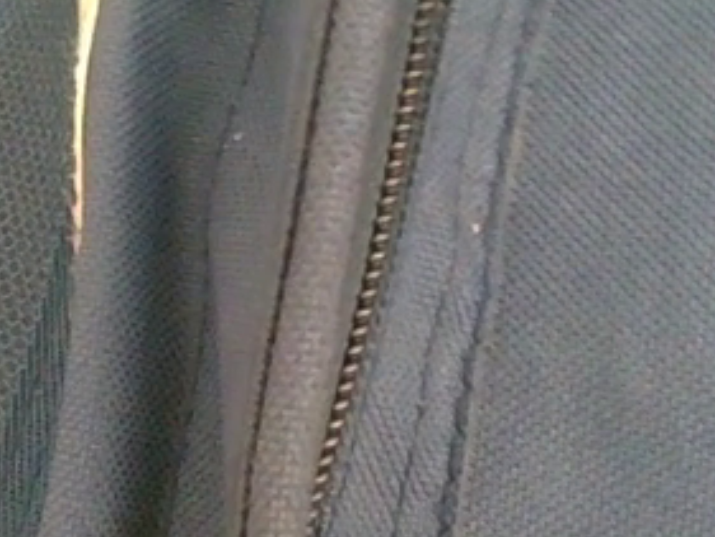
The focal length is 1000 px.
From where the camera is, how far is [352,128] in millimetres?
82

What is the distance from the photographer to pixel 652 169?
0.415ft

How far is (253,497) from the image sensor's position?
0.080 m

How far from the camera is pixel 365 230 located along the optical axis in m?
0.083

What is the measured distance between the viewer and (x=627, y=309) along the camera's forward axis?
122 mm

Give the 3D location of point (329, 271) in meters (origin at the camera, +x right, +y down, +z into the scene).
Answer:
(-0.002, 0.000, 0.081)

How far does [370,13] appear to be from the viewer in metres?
0.083

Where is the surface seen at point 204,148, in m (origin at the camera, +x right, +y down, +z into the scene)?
(-0.017, -0.013, 0.113)

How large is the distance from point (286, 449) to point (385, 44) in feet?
0.111

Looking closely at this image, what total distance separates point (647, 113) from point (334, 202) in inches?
2.42

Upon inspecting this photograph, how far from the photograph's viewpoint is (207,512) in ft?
0.346

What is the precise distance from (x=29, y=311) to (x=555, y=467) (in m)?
0.066

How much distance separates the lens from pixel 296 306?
0.081 metres
